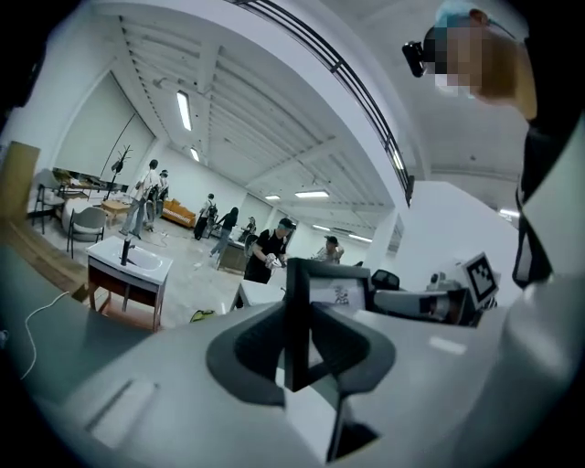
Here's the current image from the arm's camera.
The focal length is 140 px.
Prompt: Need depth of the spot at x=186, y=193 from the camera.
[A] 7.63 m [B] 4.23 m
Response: [B] 4.23 m

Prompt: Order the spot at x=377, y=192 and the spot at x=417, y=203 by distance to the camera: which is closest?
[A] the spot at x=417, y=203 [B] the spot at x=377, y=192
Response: [B] the spot at x=377, y=192

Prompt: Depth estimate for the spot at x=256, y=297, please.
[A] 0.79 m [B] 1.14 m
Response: [B] 1.14 m

